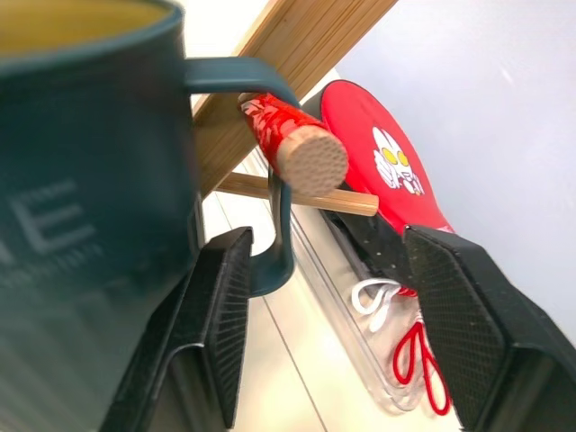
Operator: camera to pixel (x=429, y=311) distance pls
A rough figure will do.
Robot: 86 millimetres.
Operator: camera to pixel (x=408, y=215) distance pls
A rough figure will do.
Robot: 336 millimetres.
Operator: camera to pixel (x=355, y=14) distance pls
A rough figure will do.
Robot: 104 millimetres.
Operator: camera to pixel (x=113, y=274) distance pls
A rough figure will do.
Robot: 74 millimetres.
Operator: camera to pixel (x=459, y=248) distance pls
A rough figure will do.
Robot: 75 millimetres.
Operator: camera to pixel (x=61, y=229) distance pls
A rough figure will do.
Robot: 63 millimetres.
